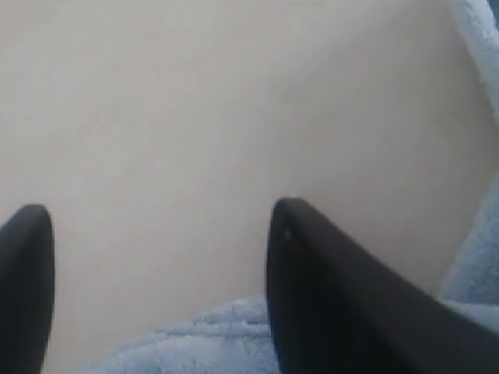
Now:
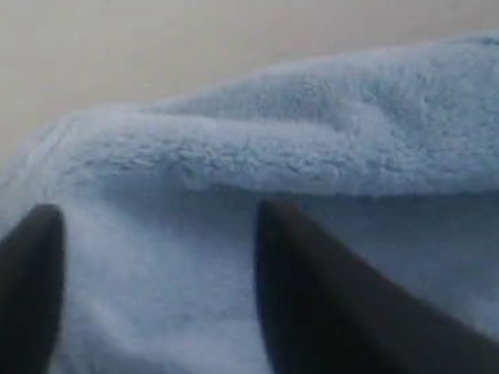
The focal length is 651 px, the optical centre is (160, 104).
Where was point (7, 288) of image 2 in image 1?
on the gripper
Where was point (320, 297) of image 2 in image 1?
on the gripper
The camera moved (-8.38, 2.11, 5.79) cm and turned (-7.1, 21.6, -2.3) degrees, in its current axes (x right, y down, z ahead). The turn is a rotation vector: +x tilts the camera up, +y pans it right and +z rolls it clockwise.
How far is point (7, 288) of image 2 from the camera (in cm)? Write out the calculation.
In image 1: it moves with the camera, so can't triangulate
Depth ≈ 8.3 cm
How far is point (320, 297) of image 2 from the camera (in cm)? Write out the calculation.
In image 1: it moves with the camera, so can't triangulate
Depth ≈ 8.3 cm
